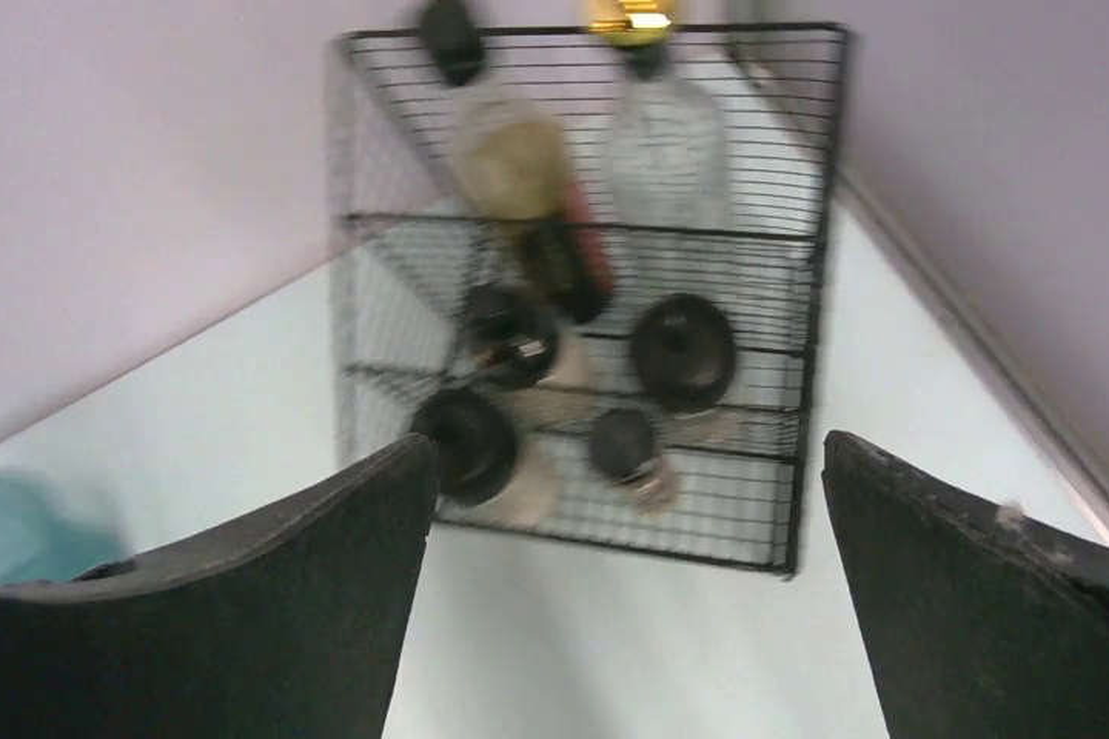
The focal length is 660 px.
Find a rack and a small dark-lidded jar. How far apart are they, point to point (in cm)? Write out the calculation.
Rack: pixel (419, 250), depth ≈ 57.9 cm
Small dark-lidded jar: pixel (627, 458), depth ≈ 34.1 cm
Offset across the image ≈ 23.7 cm
Depth offset = 57.9 − 34.1 = 23.8 cm
Distance = √(offset across the image² + depth offset²) = √(23.7² + 23.8²) = 33.6 cm
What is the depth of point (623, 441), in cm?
34.3
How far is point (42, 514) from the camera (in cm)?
49.6
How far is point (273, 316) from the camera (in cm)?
58.0
